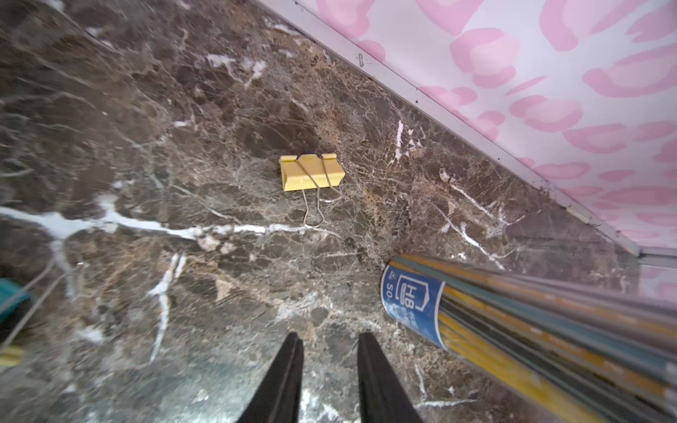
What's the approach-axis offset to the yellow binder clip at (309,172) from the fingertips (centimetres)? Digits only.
12.3
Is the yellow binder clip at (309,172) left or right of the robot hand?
left
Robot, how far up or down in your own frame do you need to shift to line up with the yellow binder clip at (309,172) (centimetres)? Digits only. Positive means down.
-2.7
